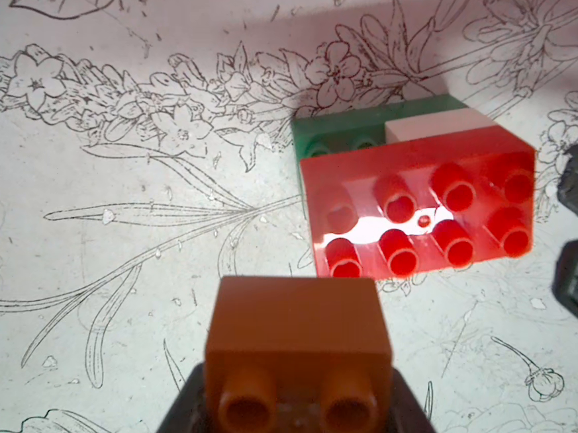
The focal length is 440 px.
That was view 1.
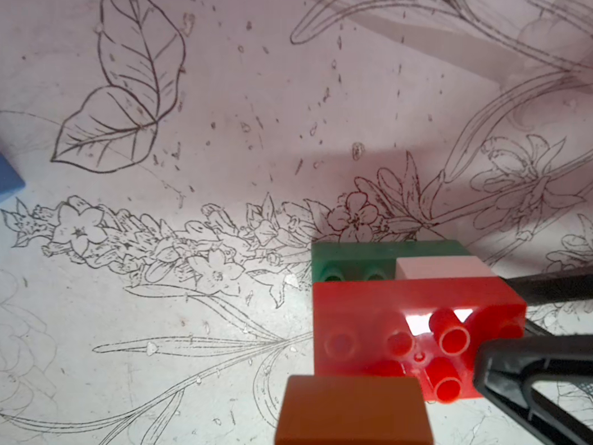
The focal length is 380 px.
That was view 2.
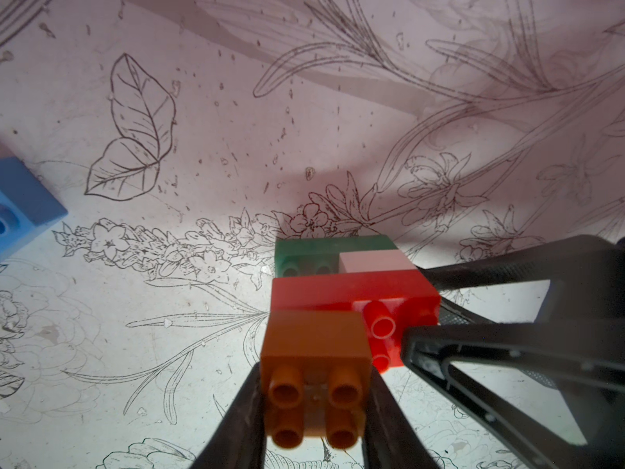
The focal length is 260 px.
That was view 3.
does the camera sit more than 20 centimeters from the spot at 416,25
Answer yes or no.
No
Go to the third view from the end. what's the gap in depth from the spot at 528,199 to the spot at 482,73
4.4 centimeters, approximately.
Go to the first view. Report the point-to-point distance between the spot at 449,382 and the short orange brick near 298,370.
About 18.3 centimeters apart.
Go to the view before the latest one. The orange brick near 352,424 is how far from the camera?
That's 7.2 centimeters.
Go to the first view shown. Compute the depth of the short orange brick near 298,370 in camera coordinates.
7.9 centimeters or so.
